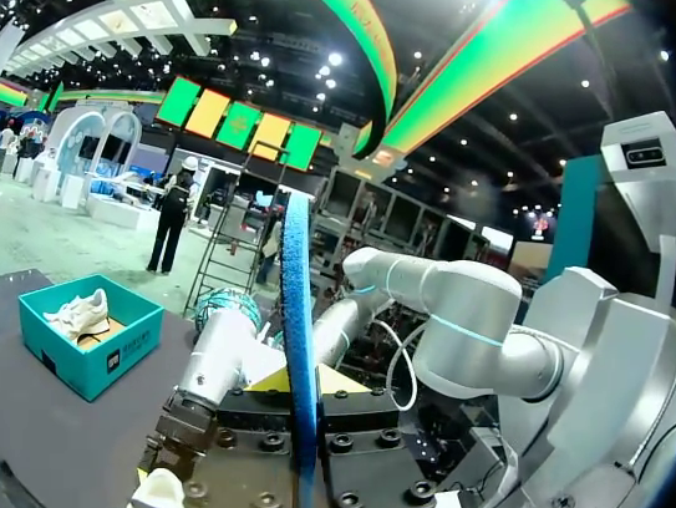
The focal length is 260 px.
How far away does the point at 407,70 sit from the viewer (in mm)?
4143

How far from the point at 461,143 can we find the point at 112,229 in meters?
7.829

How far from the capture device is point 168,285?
9.684ft

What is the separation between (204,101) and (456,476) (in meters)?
8.243

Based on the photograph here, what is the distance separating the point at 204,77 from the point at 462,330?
26.203 feet

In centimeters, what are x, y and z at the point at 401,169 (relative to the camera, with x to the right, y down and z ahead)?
(167.2, -220.0, 652.7)

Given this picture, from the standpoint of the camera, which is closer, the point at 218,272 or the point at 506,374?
the point at 506,374

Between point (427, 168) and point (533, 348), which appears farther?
point (427, 168)

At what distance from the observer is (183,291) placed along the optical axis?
9.859 feet

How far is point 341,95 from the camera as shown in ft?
17.479

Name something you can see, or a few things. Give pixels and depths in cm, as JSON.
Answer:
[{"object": "insole", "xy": [298, 346], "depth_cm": 7.8}]

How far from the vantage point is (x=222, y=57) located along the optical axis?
4604 mm

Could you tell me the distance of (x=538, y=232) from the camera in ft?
20.273

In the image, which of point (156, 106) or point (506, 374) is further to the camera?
point (156, 106)

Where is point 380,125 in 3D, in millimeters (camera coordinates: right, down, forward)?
(938, -2768, 5145)

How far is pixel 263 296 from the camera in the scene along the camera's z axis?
3.523m

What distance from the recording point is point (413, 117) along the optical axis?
4778 mm

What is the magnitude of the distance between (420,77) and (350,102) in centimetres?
190.0
